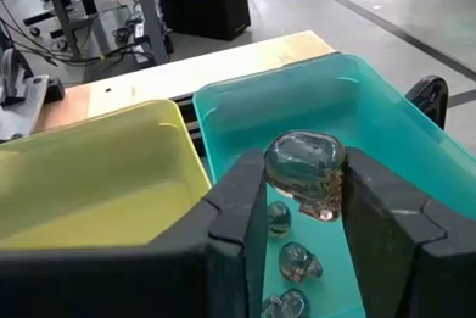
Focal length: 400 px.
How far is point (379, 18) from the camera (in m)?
2.63
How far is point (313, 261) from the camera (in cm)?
22.0
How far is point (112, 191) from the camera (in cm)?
29.0
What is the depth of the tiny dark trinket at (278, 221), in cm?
24.0
